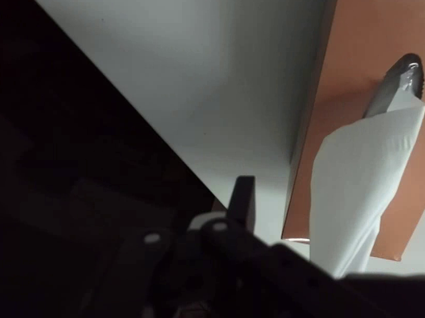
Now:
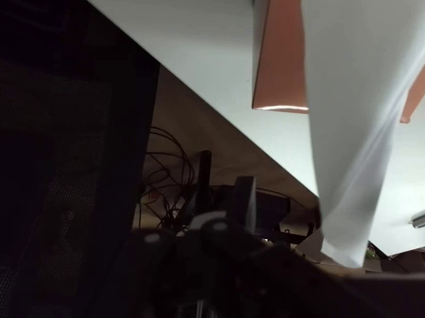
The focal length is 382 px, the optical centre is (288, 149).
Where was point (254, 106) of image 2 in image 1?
[282, 237]
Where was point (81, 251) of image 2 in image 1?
out of view
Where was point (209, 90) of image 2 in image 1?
hidden
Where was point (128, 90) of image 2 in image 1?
[188, 215]
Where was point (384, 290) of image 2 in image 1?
on the gripper
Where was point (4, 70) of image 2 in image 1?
[103, 193]
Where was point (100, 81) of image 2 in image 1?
[168, 207]
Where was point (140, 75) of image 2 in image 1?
[199, 204]
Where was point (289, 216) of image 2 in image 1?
out of view
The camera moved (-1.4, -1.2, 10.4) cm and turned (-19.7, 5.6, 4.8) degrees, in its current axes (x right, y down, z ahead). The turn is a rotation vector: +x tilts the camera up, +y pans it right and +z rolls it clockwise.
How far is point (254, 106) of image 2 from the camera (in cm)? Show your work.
In image 1: (282, 237)
Lens distortion: small
Without the rotation = (282, 237) rotated by (19.7, -5.6, -4.8) degrees = (246, 106)
Shift in x = 246 − 254 = -8 px, too small to triangulate
Depth by eye ≈ 25.8 cm
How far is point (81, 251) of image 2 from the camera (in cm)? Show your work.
In image 1: out of view, so can't triangulate
Depth by eye ≈ 38.2 cm
